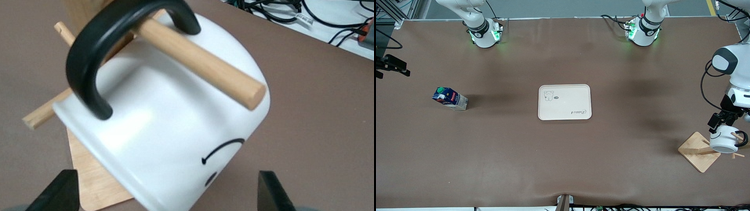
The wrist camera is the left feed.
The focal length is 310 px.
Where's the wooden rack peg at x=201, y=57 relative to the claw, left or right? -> right
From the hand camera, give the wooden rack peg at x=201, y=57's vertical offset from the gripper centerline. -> up: 2.8 in
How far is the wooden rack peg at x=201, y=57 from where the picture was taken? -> approx. 4.2 in
